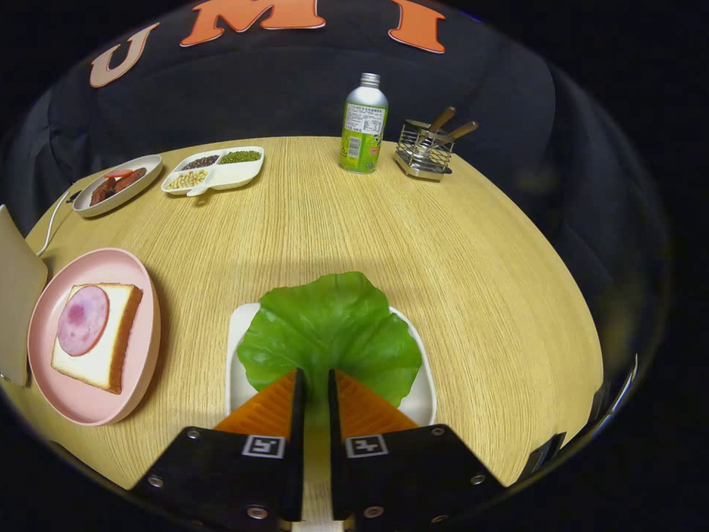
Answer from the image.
Range to the silver bottle at 363,125? Use centimeters. A rough figure will do. Leave out the unit.

29

Compute the norm of the vector from the leafy greens at 329,335 to the white divided dish at 213,171. Use centimeters. A rough figure will do. Leave out the unit.

33

What's the camera's distance to the leafy greens at 329,335? Use centimeters. A rough figure will do. Leave out the unit.

15

Assess if the point at 162,372 is at a larger distance from the camera than the white divided dish at 213,171.

No.

